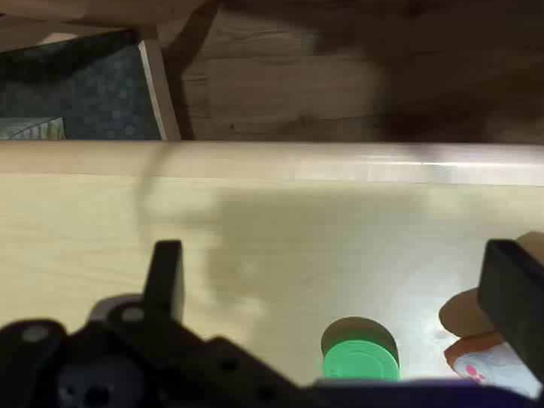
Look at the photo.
Q: Camera-to-bear at [492, 366] range? Round it.
A: Depth: 0.45 metres.
Q: please estimate depth for point [332, 364]
Round it.
A: Looks like 0.52 metres.
Q: If I'm looking through this camera, how far away is point [347, 315]? Round it.
A: About 0.52 metres.
Q: Point [121, 384] or point [329, 22], farther from camera?
A: Point [329, 22] is further away.
Q: Point [57, 74] or point [231, 208], farther from camera?
A: My answer is point [57, 74].
